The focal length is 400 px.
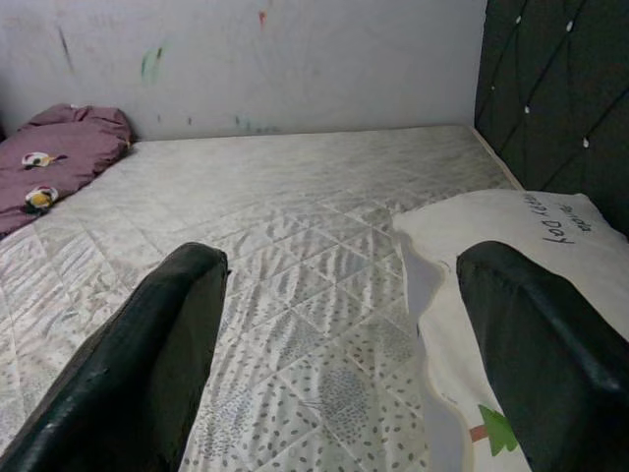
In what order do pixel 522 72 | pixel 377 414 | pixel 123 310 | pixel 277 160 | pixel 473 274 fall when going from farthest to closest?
1. pixel 277 160
2. pixel 522 72
3. pixel 377 414
4. pixel 473 274
5. pixel 123 310

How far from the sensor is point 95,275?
2.572ft

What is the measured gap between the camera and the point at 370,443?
0.457 m

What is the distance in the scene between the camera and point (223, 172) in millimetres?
1163

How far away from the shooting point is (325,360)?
0.562 meters

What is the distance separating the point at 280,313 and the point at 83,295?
0.383 metres

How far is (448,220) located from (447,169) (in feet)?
1.611

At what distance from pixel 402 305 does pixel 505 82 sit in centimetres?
70.6

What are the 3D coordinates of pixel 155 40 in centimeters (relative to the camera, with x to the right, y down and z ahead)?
(-53.5, -64.1, 133.4)

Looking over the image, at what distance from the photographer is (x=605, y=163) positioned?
624 mm

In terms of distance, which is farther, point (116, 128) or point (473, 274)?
point (116, 128)

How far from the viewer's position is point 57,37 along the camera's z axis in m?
1.364

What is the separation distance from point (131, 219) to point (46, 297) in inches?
10.96

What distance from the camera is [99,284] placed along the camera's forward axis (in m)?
0.758

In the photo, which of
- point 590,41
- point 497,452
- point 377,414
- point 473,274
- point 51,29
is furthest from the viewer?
point 51,29

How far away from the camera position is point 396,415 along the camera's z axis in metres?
0.486

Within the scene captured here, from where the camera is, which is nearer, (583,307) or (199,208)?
(583,307)

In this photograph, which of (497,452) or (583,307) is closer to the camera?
(583,307)

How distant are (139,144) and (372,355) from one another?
49.98 inches

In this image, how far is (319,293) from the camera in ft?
2.235

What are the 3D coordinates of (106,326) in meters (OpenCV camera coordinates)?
(-0.034, 0.015, 0.065)

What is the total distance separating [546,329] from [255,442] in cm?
47.2

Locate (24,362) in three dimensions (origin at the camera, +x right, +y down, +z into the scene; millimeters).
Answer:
(-445, 198, 611)
